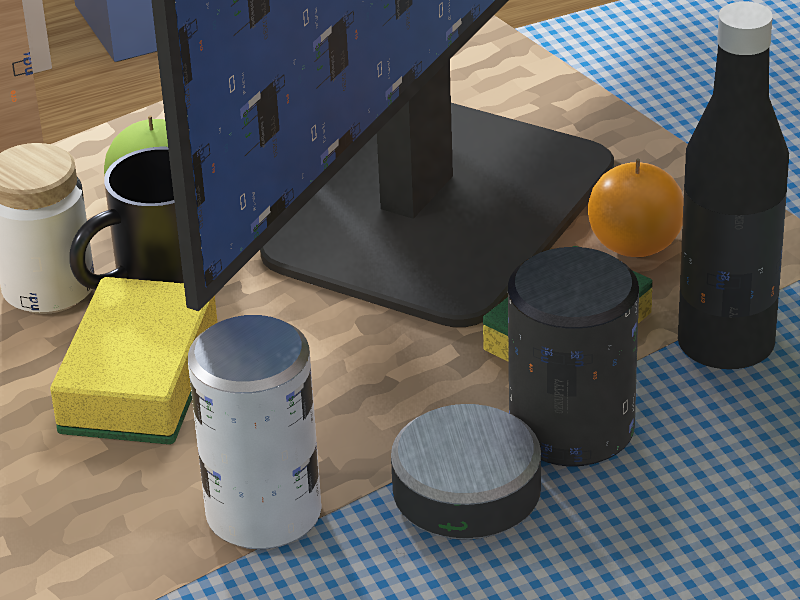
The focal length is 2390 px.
Where along the depth axis is the monitor at (312,110), counting from the camera in m? Answer in JSON.

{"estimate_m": 1.38}

Checking: how far is the bottle at (734,204) from my camera right now in m? Answer in JSON.

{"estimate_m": 1.38}

How far is it from the can at (574,353) over to the monitor at (312,110) in m? Answer in JSON.

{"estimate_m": 0.21}

How far back from the lens is the sponge at (130,363) in m? Answer in JSON.

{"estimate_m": 1.42}

